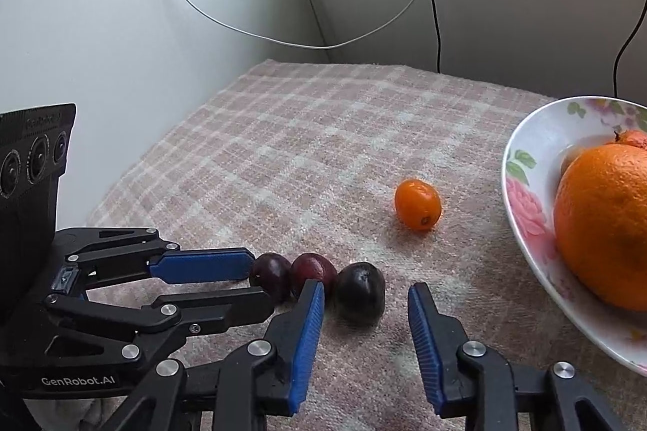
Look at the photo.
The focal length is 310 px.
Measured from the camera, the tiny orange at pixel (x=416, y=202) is 0.151 m away.
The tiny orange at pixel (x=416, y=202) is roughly 0.024 m across.
